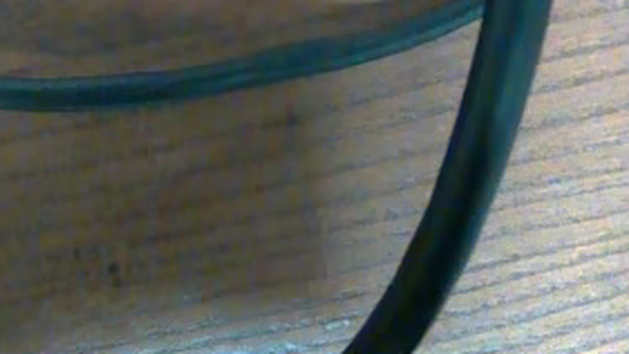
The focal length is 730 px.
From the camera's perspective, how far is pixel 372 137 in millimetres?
125

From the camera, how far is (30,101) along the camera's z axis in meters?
0.11

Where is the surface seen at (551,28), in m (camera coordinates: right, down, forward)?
(0.039, -0.025, 0.131)

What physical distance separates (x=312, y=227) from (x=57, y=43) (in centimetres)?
5.1

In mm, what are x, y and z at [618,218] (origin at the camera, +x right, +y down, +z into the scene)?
(52, 7, 136)

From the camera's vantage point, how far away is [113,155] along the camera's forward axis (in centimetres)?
11.5

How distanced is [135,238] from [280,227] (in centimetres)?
2.4

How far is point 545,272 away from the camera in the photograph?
0.13m

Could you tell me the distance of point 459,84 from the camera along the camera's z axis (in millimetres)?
128

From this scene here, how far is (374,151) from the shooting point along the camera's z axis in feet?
0.41

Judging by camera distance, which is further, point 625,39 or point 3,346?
point 625,39

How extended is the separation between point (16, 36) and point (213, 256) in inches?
1.88

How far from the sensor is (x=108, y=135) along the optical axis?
0.375ft

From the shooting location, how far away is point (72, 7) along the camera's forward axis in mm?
111

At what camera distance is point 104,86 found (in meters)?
0.11

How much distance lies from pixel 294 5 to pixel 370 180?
0.03m

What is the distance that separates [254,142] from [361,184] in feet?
0.06

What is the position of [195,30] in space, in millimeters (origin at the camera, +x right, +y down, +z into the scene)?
(-19, -24, 116)

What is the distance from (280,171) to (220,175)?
1.0cm
